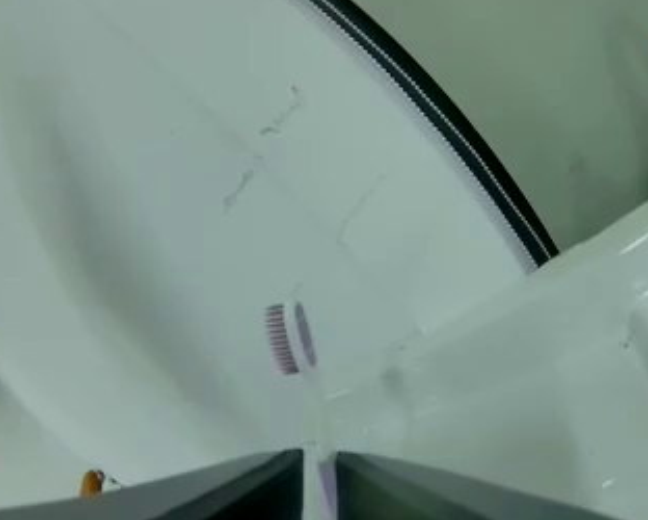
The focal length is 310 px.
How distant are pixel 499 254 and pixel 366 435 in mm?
191

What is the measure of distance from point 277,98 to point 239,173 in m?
0.062

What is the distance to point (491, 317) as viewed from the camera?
0.198 m

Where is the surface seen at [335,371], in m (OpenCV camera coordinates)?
(0.011, 0.107, 0.290)

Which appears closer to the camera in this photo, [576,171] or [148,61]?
[148,61]

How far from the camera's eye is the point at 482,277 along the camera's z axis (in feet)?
0.668

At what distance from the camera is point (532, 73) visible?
26.7cm

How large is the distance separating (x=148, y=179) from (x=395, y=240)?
0.716 ft

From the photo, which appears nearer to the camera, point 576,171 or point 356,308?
point 356,308

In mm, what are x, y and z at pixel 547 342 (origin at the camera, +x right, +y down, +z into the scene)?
(148, 50, 176)

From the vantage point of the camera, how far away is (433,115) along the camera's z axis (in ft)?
1.080

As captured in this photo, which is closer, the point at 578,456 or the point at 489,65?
the point at 578,456

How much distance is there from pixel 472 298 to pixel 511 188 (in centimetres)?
19.5

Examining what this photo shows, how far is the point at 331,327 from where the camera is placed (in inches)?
10.57

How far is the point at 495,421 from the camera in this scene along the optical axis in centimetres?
18.0

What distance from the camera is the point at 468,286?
21.0cm

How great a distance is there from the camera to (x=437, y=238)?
7.98 inches

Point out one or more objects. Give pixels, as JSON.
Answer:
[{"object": "toothbrush", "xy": [289, 340]}]
